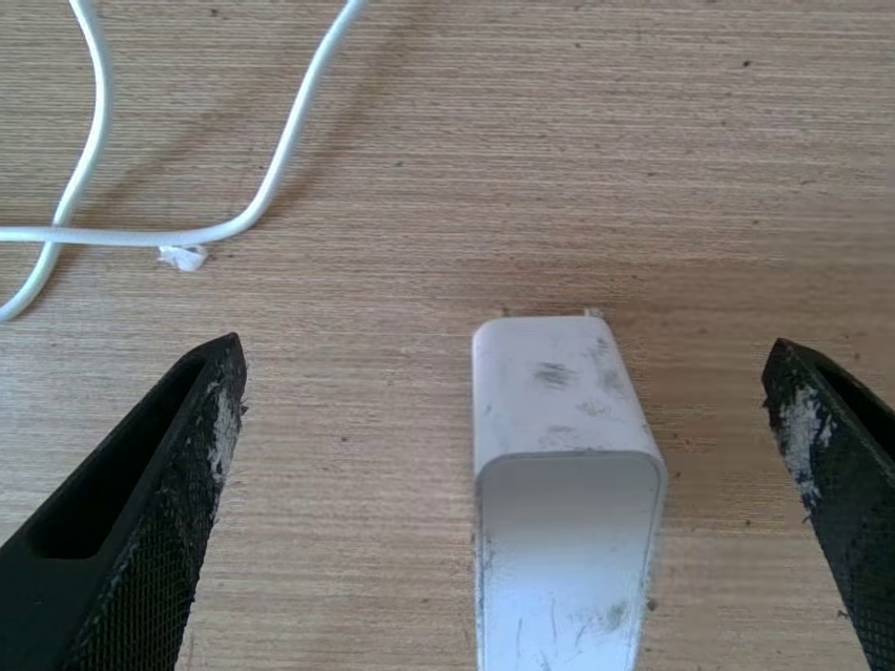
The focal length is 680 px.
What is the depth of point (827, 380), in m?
0.103
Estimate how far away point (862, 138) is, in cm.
14.3
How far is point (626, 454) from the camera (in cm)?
10.1
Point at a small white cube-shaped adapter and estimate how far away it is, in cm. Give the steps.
Pixel: (571, 474)
Opposite edges: (477, 503), (663, 500)
Size in the image = √((663 − 477)² + (503 − 500)²) = 186 px
Physical size ≈ 2.9 cm
Depth = focal length × physical size / size in the image = 680 × 2.9 / 186 = 10.6 cm
